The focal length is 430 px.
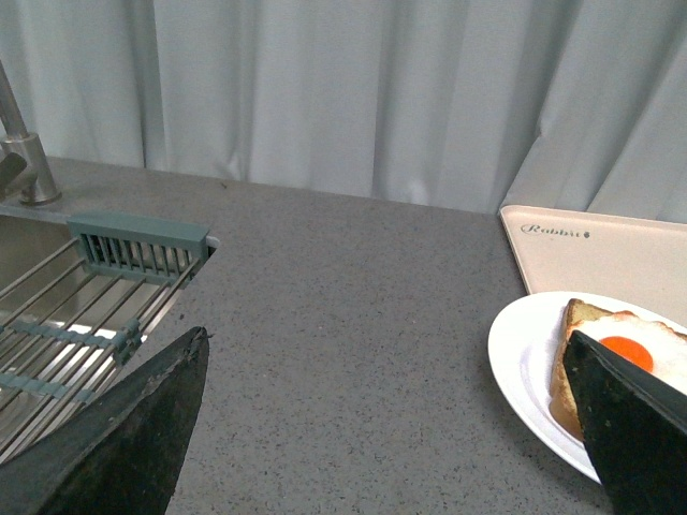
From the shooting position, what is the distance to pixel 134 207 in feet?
2.063

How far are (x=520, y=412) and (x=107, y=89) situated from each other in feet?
2.339

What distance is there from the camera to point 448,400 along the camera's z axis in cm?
36.5

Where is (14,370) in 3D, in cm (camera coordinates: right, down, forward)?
(-34.2, 11.1, 44.1)

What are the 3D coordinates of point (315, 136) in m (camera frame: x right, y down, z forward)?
(-0.043, -0.191, 0.644)

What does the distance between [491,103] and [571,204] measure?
0.221 meters

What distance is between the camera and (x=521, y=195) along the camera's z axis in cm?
65.1

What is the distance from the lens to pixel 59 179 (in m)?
0.687

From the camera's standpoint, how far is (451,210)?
2.200 feet

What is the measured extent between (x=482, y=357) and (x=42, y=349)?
462 mm

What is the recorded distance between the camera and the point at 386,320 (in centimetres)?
44.6

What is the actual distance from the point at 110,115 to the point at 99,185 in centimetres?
11.4

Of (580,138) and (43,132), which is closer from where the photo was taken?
(580,138)

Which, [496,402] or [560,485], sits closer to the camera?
[560,485]

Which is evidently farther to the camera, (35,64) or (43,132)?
(43,132)

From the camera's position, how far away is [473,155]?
617 millimetres

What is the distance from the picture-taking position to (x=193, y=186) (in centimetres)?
69.5

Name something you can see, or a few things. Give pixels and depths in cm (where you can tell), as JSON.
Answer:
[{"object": "wire rack", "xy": [75, 322]}, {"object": "tap", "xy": [27, 160], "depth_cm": 57.8}, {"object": "plate", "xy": [526, 365], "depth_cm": 39.0}]
